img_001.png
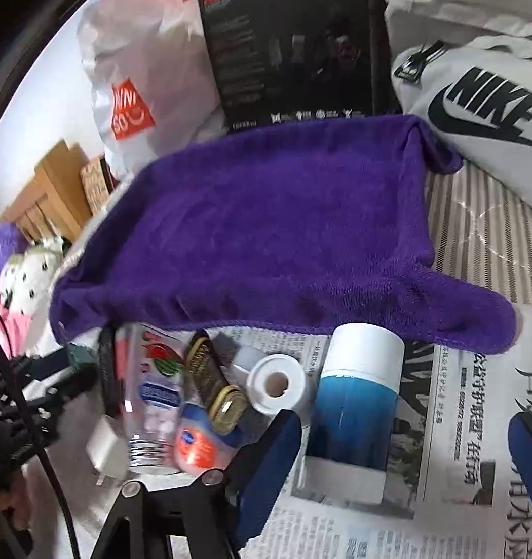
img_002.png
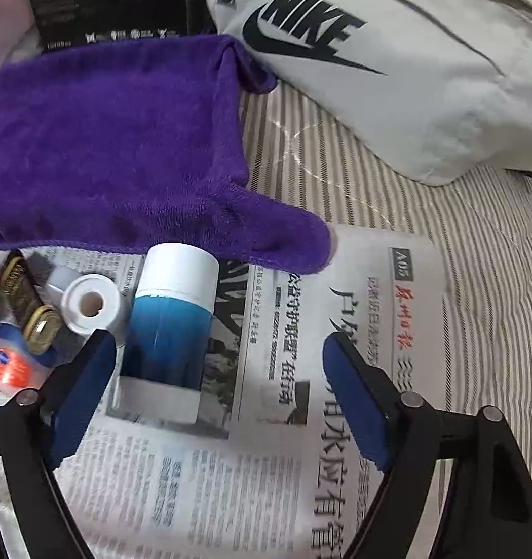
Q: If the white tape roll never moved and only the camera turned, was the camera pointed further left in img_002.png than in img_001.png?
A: no
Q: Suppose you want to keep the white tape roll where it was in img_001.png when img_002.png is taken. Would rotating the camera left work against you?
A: no
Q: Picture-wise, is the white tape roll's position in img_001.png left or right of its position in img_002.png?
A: right
